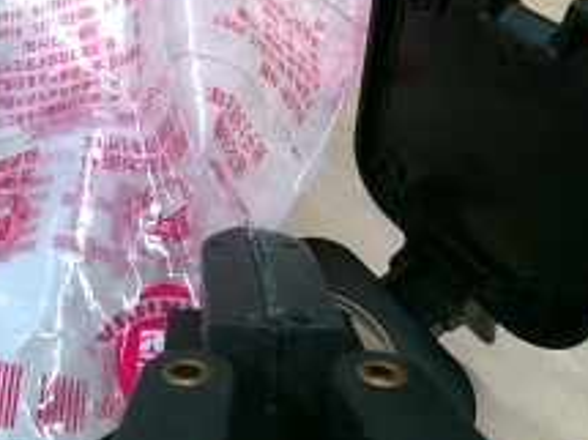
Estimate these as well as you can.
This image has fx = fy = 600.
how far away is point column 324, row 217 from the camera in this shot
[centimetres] 28.0
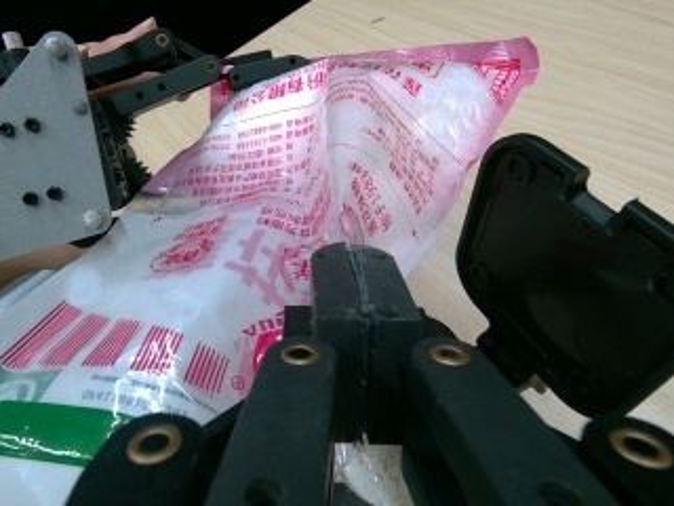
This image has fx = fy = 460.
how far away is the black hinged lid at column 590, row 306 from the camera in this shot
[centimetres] 13.1
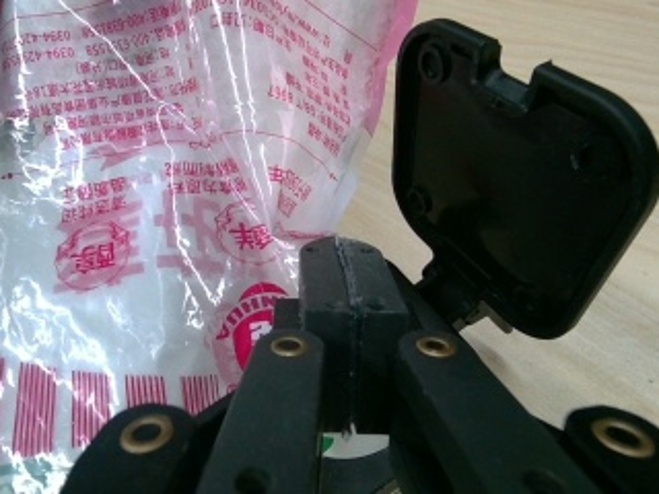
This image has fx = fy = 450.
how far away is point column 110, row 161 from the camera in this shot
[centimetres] 13.6
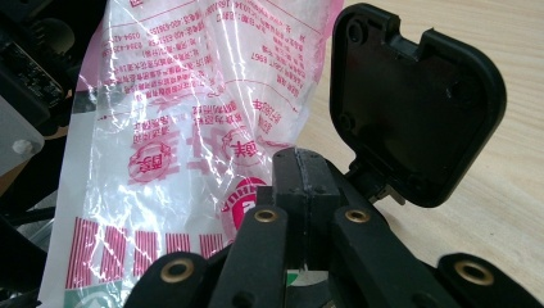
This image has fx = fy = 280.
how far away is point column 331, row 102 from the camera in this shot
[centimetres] 15.2
